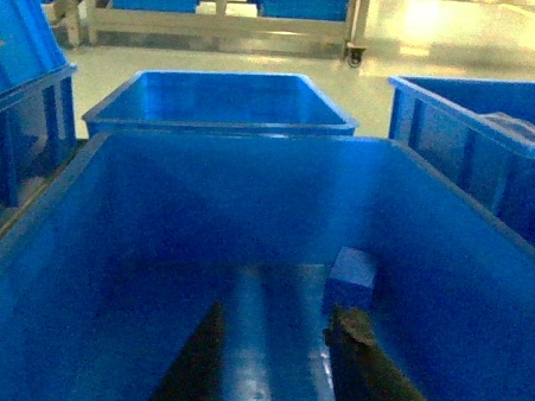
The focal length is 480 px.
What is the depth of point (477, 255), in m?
0.326
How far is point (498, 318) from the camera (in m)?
0.300
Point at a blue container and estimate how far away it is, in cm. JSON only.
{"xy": [258, 110], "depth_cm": 90.8}
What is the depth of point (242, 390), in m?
0.387
